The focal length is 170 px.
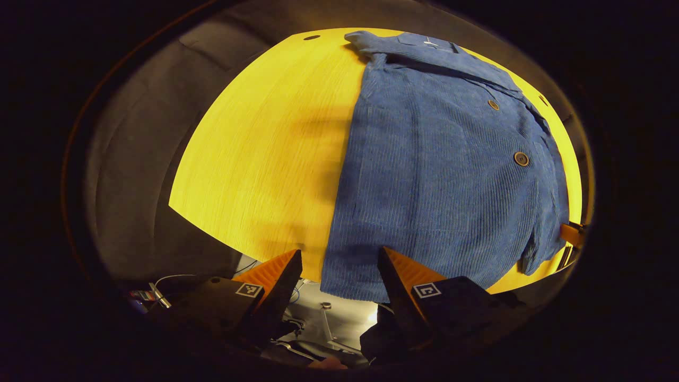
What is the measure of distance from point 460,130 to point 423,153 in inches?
2.99

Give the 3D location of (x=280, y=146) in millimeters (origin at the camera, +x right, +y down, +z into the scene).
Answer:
(-67, -63, 177)

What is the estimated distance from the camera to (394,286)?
0.097 meters

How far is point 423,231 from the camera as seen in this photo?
0.467 feet

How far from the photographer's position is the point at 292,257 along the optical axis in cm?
12.6

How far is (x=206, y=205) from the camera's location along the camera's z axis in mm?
178

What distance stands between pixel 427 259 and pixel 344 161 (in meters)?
0.137

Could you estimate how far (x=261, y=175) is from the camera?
0.172 meters

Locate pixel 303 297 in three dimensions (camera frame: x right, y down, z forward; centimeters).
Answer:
(-19.4, 63.0, 75.0)

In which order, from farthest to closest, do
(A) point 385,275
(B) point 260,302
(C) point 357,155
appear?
(C) point 357,155, (A) point 385,275, (B) point 260,302

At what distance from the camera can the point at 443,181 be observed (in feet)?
0.492

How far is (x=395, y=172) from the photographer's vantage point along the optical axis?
15.8cm

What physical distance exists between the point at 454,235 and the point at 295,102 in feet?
0.850

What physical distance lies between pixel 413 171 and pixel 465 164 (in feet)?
0.225

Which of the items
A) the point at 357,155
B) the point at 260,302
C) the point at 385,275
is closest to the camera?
the point at 260,302

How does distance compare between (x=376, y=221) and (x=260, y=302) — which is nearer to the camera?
(x=260, y=302)

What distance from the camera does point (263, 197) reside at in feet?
0.549

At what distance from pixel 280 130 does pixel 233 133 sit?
8.2 centimetres

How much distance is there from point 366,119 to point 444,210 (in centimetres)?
13.7

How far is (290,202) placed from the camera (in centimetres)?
16.4

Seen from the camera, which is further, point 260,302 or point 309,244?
point 309,244

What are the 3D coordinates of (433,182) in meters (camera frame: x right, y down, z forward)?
(0.094, -0.014, 0.151)
